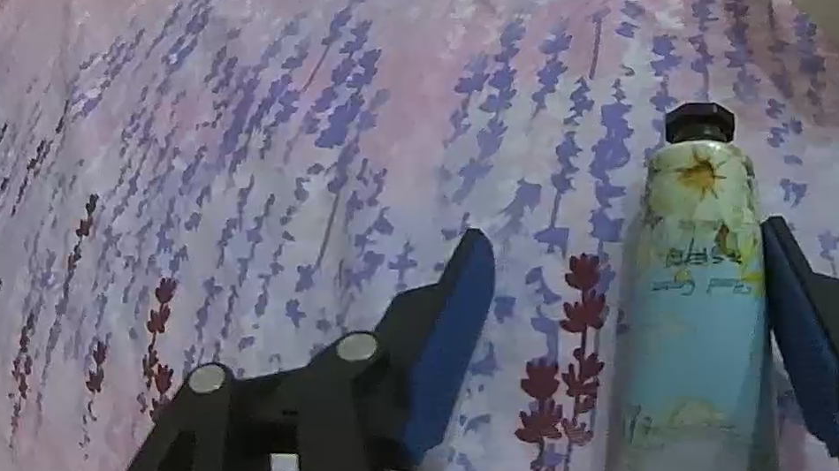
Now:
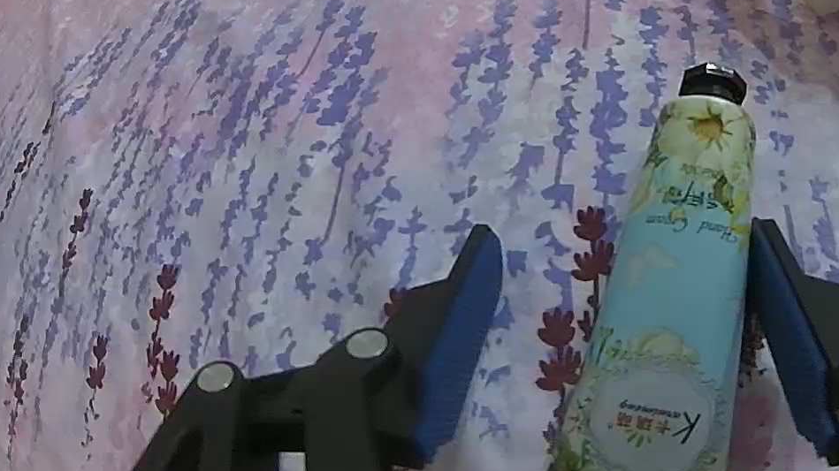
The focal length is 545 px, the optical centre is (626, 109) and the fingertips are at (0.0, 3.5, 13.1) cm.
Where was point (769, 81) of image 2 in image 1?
[785, 122]
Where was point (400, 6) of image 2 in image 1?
[407, 23]
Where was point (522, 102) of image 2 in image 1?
[522, 134]
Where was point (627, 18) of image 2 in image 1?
[639, 47]
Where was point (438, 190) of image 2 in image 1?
[431, 225]
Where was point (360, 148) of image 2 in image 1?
[355, 175]
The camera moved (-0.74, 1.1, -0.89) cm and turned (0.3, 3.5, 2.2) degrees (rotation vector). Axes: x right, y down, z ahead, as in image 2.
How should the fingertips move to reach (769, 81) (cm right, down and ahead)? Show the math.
Same point in image 1: (785, 122)
Lens distortion: small
With the camera's turn undone = (785, 122) rotated by (-0.3, -3.5, -2.2) degrees = (750, 119)
Parallax in y = 119 - 81 = 38 px
Pixels from centre = 119 - 109 = 10 px
Depth = (focal length · move down - pixels from centre · move ahead) / parallax = (545 · 1.1 - 10 · (-0.89)) / 38 = (599.5 - (-8.9)) / 38 = 608.4 / 38 = 16.0 cm
Right of the camera = (x - centre x) · depth / focal length = (769 - 626) · 16.0 / 545 = 4.2 cm
Down from the camera = (y - centre y) · depth / focal length = (81 - 109) · 16.0 / 545 = -0.8 cm
From the fingertips = (right, down, depth) - fingertips = (4.2, -0.8, 16.0) - (0.0, 3.5, 13.1) = (4.2, -4.3, 2.9) cm
Between the fingers? no
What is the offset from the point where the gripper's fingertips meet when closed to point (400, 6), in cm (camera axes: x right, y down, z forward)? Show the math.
Same point in image 1: (407, 23)
Lens distortion: noticeable, but triangulation still works here
With the camera's turn undone = (407, 23) rotated by (-0.3, -3.5, -2.2) degrees = (364, 33)
Parallax in x = 364 - 400 = -36 px
Pixels from centre = 364 - 626 = -262 px
Depth = (focal length · move right - pixels from centre · move ahead) / parallax = (545 · (-0.74) - (-262) · (-0.89)) / (-36) = (-403.3 - 233.18) / (-36) = -636.48 / (-36) = 17.7 cm
Right of the camera ≈ -7.9 cm
Down from the camera ≈ -3.6 cm
From the fingertips = (right, down, depth) - fingertips = (-7.9, -3.6, 17.7) - (0.0, 3.5, 13.1) = (-7.9, -7.1, 4.6) cm
Between the fingers? no
